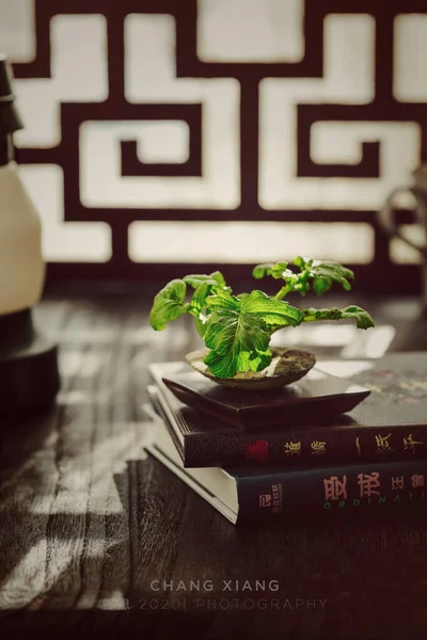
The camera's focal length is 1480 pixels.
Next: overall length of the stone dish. 92 mm
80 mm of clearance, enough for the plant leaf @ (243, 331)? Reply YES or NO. YES
